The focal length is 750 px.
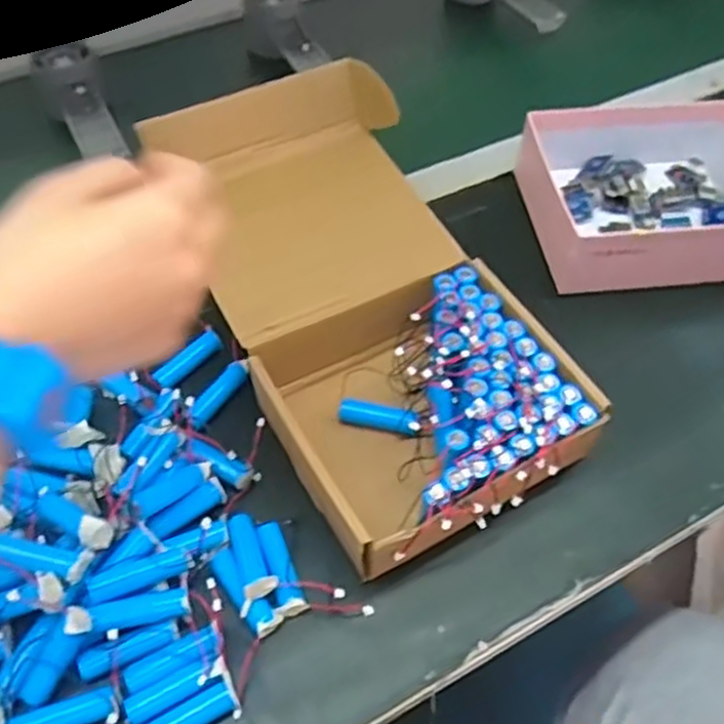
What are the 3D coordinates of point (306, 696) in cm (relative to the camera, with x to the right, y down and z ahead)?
(-2.9, 17.1, 38.1)

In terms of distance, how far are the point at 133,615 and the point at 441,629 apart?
0.159m

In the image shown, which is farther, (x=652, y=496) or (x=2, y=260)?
(x=652, y=496)

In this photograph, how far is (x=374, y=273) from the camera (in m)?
0.485

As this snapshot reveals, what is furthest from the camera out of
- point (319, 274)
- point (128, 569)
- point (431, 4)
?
point (431, 4)

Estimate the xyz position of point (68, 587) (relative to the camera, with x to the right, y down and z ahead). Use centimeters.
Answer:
(-14.8, 11.3, 37.5)

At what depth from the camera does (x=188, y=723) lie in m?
0.364

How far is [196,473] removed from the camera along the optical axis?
432 mm

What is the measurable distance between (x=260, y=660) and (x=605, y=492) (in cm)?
23.7

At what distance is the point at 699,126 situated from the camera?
586mm

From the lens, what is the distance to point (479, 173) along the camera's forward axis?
2.013ft

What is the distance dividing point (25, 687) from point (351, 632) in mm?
164

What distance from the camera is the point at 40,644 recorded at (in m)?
0.370

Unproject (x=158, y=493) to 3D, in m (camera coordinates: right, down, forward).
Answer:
(-0.115, 0.075, 0.422)

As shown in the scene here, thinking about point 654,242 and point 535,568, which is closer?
point 535,568

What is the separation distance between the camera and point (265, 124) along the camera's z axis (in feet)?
1.617

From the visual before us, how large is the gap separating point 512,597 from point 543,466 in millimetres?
76

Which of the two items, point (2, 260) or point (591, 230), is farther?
point (591, 230)

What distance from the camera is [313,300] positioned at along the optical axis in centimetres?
47.3

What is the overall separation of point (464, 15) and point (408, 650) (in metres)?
0.643

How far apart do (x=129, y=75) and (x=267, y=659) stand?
0.510 metres

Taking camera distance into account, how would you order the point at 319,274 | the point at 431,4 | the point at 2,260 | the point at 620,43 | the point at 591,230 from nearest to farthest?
the point at 2,260
the point at 319,274
the point at 591,230
the point at 431,4
the point at 620,43

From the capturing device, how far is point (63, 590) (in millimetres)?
372
